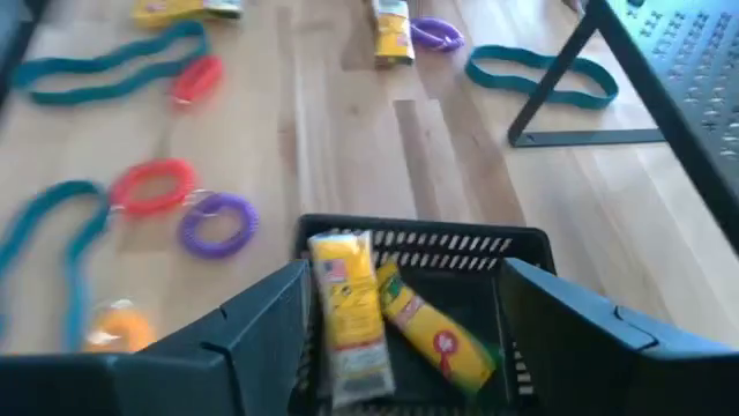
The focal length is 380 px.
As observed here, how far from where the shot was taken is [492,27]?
0.41m

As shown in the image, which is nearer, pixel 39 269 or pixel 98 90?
pixel 39 269

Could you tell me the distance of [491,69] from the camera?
37.9cm

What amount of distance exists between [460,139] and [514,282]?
0.25 meters

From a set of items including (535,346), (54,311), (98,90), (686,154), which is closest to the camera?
(535,346)

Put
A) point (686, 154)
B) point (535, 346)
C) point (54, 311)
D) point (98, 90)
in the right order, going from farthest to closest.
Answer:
point (98, 90) > point (54, 311) > point (686, 154) > point (535, 346)

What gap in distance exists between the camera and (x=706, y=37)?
207 millimetres

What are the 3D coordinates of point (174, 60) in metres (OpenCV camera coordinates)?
(-0.179, -0.130, 0.328)

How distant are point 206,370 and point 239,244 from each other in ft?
0.73

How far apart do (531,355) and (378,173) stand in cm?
22.9

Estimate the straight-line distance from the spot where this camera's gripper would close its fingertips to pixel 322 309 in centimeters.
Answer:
11.9

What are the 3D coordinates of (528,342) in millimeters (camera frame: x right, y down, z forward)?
(37, 33, 90)

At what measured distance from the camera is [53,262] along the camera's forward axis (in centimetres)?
24.4

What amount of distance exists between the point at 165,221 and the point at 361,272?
155mm

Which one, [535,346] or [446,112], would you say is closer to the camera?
[535,346]

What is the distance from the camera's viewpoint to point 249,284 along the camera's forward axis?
0.826 ft

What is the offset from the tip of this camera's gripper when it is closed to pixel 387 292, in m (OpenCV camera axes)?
(-0.004, 0.033, 0.118)

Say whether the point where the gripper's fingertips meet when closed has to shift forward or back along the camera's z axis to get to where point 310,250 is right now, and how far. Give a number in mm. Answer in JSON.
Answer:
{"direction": "forward", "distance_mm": 105}

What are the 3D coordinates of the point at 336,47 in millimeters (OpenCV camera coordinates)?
(-40, -160, 372)

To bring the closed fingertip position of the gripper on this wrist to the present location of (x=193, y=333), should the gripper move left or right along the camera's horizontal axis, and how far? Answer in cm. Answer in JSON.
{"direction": "left", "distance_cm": 4.2}

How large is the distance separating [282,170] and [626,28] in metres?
0.24

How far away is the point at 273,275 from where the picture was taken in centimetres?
9.2

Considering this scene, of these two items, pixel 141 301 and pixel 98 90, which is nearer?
pixel 141 301

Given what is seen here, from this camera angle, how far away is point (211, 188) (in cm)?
28.3

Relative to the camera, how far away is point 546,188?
0.32 m

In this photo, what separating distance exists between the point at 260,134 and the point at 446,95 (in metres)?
0.18

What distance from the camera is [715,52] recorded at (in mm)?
200
